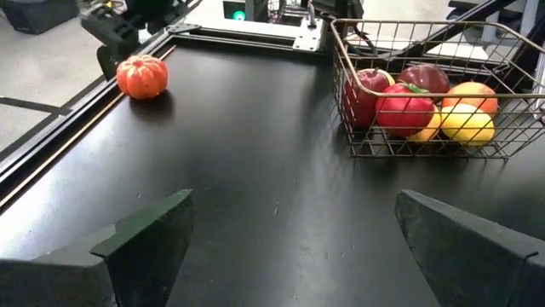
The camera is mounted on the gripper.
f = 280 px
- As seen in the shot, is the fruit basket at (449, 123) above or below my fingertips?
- In the shot, the fruit basket at (449, 123) is above the fingertips.
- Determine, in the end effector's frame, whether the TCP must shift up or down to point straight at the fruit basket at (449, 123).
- In the gripper's frame, the vertical direction toward the fruit basket at (449, 123) is down.
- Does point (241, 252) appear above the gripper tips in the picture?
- No.
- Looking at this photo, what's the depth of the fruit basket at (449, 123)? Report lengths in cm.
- The fruit basket at (449, 123) sits about 36.7 centimetres away.
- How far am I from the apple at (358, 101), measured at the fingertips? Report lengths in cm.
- Approximately 29.7 centimetres.
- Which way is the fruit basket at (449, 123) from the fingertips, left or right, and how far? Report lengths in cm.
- About 22.3 centimetres right, I think.
